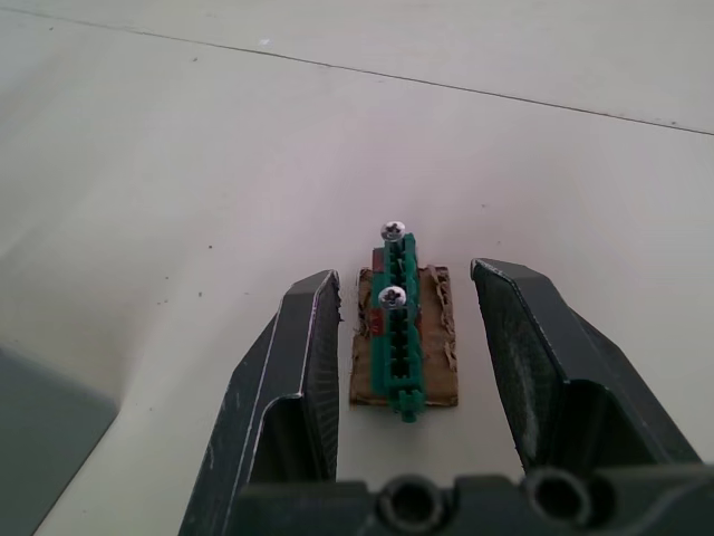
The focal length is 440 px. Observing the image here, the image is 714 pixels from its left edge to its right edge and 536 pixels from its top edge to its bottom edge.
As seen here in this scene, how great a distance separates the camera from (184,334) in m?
0.126

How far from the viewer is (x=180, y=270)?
139mm

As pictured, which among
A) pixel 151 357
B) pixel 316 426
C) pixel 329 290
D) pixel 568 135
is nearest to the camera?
pixel 316 426

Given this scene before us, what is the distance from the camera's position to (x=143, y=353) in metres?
0.125

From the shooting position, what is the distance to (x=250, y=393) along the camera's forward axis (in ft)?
0.207

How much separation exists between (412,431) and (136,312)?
0.090 metres

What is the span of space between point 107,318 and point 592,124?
6.87 inches

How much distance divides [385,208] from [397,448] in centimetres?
7.3

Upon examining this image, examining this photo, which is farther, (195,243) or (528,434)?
(195,243)

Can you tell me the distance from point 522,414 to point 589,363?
0.053 ft

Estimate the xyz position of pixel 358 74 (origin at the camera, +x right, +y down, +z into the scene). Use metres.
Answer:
(0.001, -0.082, 0.188)

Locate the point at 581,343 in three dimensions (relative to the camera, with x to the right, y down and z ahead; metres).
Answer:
(0.034, 0.012, 0.065)

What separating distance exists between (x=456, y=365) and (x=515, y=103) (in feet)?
0.357

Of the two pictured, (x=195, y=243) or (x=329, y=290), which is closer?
(x=329, y=290)

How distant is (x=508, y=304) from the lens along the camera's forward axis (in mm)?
79

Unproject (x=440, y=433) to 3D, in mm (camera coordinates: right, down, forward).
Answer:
(19, 39, 100)

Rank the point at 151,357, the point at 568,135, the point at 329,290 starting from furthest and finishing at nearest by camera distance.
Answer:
the point at 568,135 → the point at 151,357 → the point at 329,290

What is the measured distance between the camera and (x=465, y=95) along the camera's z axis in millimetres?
170

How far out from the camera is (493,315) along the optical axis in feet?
0.292

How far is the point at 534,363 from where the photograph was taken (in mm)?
68

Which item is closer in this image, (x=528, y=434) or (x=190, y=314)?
(x=528, y=434)

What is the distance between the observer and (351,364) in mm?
112
